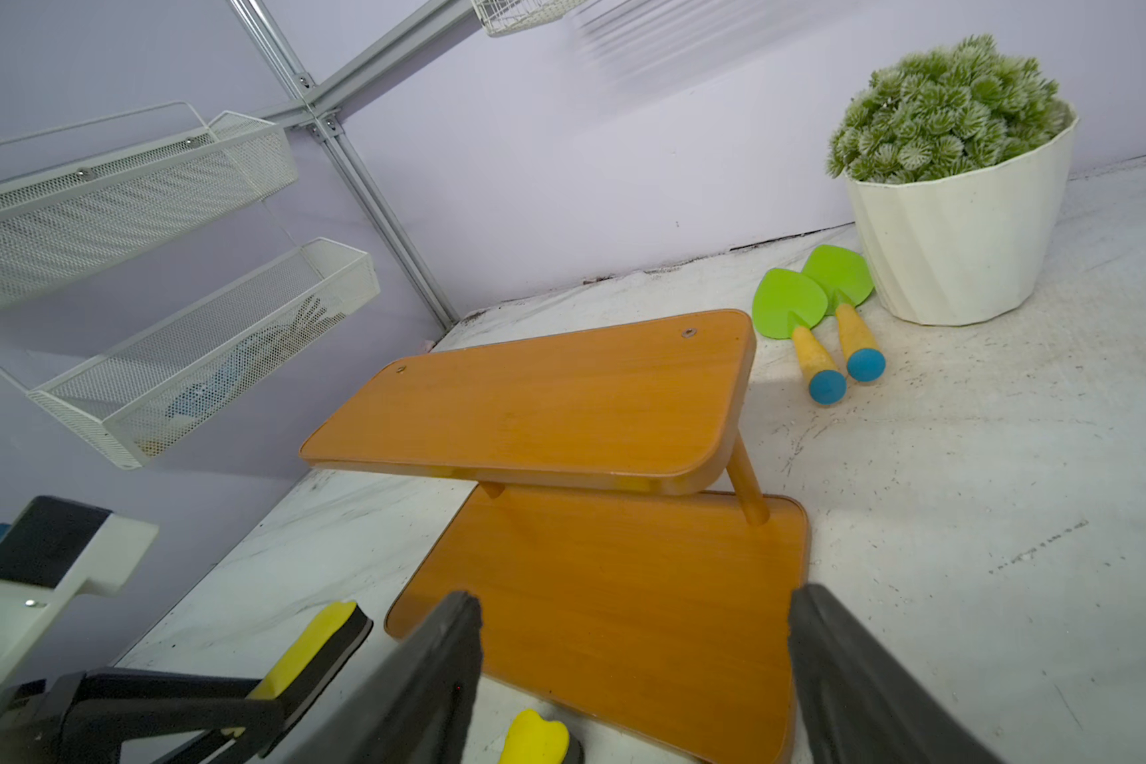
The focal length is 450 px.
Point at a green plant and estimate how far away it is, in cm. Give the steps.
Pixel: (959, 108)
Edges: (922, 53), (957, 173)
Apparent size = √((957 − 922)² + (173 − 53)²) = 125 px
Physical size ≈ 8.6 cm
Depth = focal length × physical size ÷ apparent size = 450 × 8.6 ÷ 125 = 31.0 cm
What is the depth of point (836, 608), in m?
0.084
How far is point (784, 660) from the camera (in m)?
0.219
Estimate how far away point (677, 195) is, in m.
0.604
